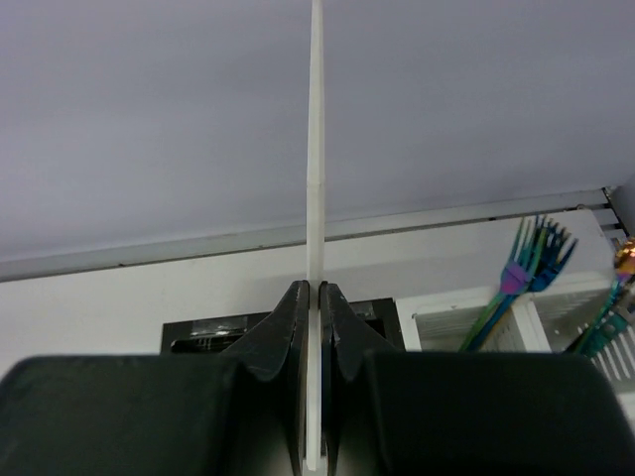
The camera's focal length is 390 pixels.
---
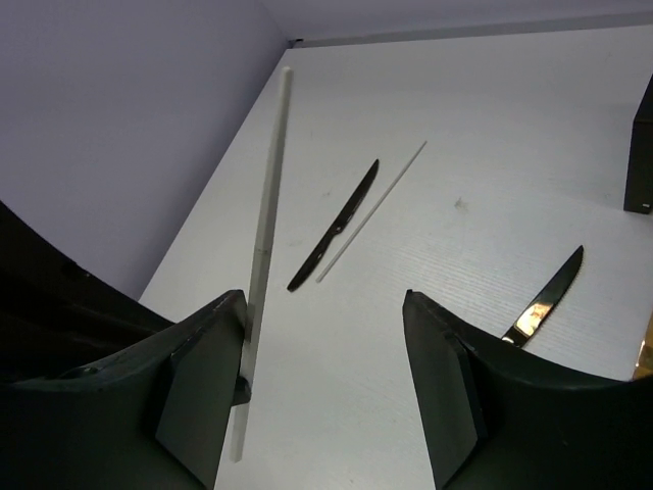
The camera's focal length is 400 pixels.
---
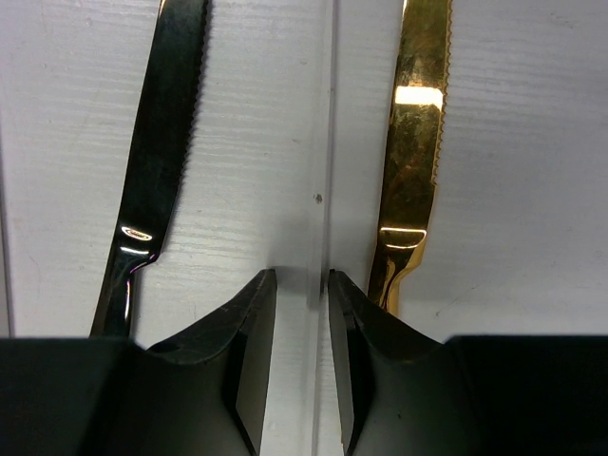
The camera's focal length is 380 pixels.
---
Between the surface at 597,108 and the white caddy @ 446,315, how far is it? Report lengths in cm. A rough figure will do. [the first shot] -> 26 centimeters
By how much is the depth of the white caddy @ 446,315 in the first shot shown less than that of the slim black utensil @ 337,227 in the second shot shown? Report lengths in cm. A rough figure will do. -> 23 centimeters
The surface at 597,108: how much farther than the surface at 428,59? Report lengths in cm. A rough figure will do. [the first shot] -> 6 centimeters
